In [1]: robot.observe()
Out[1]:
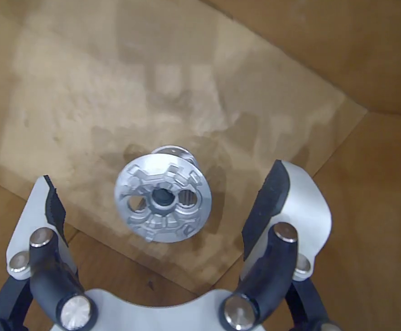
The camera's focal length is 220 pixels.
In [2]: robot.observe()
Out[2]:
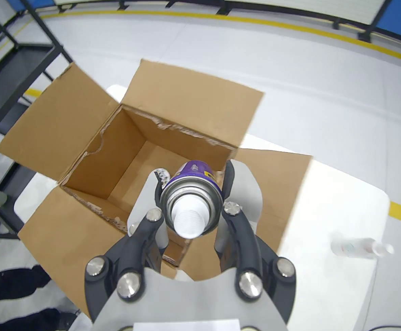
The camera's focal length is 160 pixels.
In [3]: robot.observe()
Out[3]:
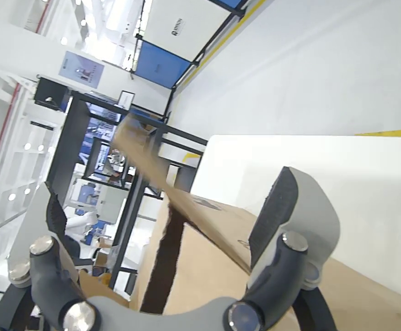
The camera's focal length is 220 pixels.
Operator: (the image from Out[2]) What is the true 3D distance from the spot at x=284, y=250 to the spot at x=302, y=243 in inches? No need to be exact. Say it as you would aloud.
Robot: two inches
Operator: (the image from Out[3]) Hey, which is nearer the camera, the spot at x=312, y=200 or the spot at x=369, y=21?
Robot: the spot at x=312, y=200
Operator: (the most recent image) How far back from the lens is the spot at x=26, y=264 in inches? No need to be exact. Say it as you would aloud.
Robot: three inches
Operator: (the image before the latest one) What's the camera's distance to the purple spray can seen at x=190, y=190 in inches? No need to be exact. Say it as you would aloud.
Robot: four inches
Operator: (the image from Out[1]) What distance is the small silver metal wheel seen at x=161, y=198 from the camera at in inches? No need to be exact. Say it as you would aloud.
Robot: five inches
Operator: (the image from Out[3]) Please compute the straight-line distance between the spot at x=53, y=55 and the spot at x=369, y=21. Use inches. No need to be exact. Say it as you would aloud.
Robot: one hundred forty inches
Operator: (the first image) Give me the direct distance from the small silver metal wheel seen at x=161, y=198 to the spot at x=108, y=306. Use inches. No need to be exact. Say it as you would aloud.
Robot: three inches
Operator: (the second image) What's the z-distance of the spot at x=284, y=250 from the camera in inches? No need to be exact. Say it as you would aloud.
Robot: fifteen inches
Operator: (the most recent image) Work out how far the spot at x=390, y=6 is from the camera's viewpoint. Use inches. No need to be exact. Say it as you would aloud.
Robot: thirty-seven inches
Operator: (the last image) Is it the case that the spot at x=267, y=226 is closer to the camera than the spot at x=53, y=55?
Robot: yes
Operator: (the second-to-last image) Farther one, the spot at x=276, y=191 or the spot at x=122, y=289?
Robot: the spot at x=276, y=191
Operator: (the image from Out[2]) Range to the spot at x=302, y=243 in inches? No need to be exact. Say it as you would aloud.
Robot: fifteen inches
